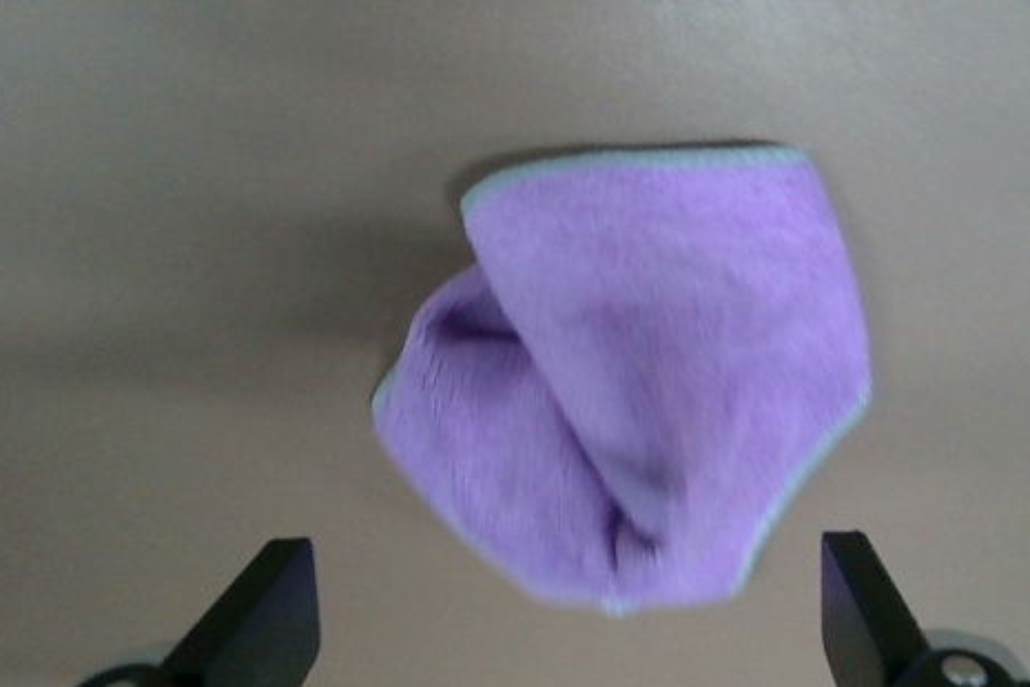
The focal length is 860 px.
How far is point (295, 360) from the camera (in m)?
0.260
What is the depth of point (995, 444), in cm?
29.0
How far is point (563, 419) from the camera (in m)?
0.230
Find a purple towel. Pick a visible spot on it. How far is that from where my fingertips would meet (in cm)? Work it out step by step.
Where the fingertips would meet: at (573, 546), depth ≈ 16.4 cm
Purple towel: at (612, 402), depth ≈ 22.1 cm
Ahead = object depth - fingertip depth = 22.1 - 16.4 = 5.7 cm
Right of the fingertips ≈ 0.6 cm
Down from the fingertips ≈ -1.6 cm
Total distance = √(ahead² + right² + down²) = √(5.7² + 0.6² + (-1.6)²) = 6.0 cm
